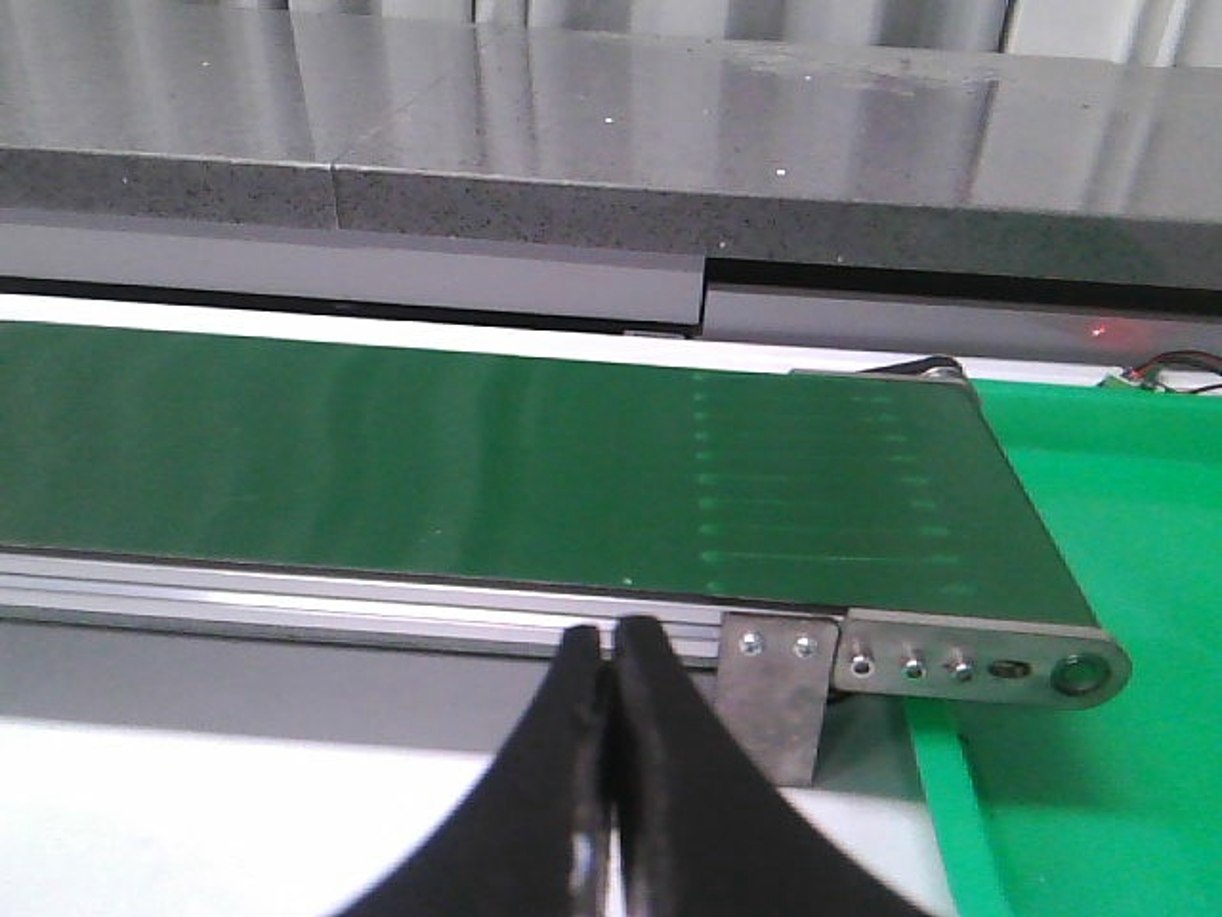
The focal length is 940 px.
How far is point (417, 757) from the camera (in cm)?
30.7
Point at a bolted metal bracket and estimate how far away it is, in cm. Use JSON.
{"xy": [774, 660], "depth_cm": 27.6}
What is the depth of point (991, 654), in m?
0.268
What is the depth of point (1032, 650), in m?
0.266
